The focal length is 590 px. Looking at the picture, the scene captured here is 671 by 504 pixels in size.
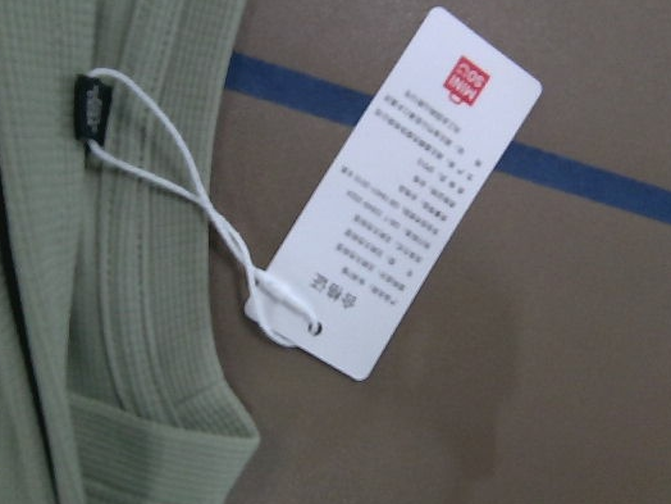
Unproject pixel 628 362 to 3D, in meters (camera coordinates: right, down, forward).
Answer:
(0.091, 0.034, 0.185)

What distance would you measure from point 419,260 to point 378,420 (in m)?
0.05

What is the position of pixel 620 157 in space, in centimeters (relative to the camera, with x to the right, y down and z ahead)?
(8.7, -2.9, 18.0)

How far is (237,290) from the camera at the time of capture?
6.20 inches

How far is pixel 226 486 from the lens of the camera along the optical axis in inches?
5.90

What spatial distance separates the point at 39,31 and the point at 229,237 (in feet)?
0.21

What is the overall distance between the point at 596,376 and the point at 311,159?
0.11 metres

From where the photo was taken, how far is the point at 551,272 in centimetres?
17.7

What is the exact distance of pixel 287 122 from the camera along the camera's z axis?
158mm

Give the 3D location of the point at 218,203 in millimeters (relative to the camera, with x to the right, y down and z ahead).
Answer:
(-31, -13, 155)

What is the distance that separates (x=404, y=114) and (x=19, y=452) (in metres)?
0.13

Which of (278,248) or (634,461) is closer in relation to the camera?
(278,248)

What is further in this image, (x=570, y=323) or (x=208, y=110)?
(x=570, y=323)

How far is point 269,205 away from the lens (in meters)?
0.16

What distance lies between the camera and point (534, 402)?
17.8 centimetres

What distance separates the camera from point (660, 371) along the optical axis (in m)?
0.19

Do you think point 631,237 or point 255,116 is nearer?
point 255,116

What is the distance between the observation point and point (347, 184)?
0.532ft

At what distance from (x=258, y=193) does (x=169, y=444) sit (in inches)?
2.63

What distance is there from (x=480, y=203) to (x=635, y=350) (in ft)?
0.23

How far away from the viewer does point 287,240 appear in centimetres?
15.9
